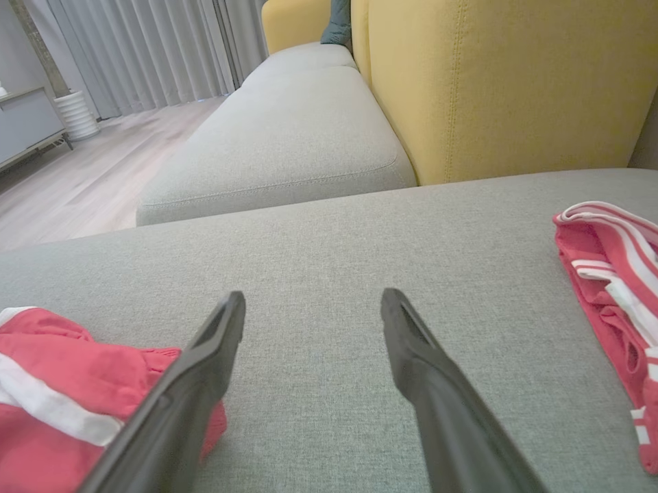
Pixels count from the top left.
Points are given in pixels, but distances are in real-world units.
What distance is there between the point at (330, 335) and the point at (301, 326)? 0.025 m
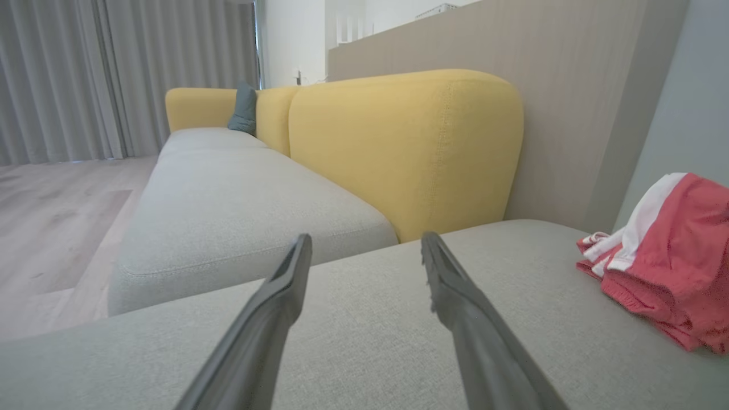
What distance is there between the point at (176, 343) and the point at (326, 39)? 1.815 m
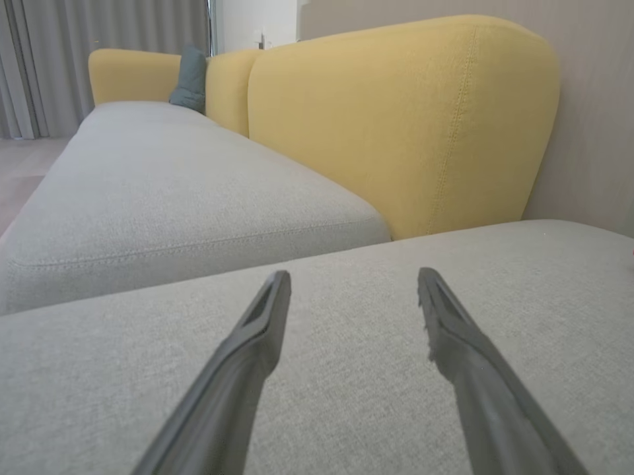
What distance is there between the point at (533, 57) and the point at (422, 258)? 0.462 m
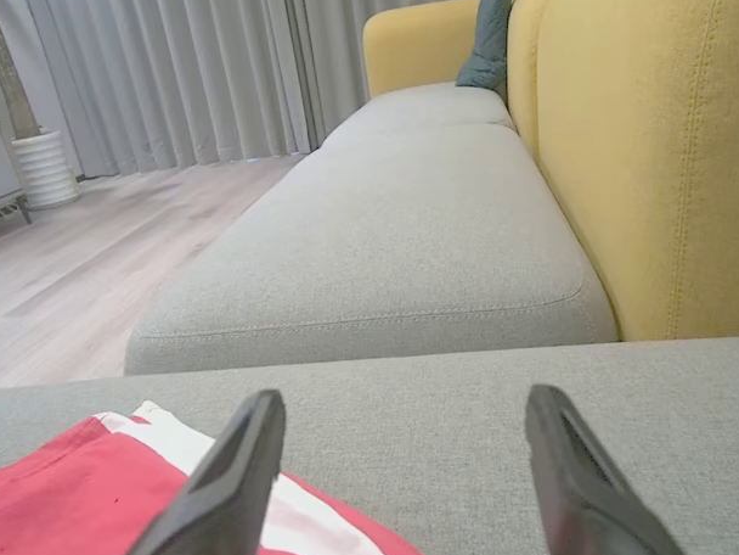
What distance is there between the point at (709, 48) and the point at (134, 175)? 3.991 m
